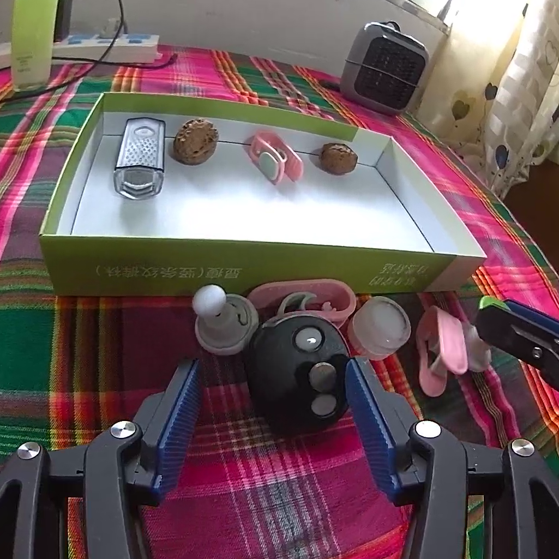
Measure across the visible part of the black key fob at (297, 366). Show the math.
Real size: about 4.4 cm
Edges: (290, 315), (307, 431)
Apparent size = sqrt((307 - 290)^2 + (431 - 315)^2) = 117 px
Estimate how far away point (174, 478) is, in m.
0.07
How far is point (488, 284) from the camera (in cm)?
23.4
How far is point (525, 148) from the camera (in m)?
0.71
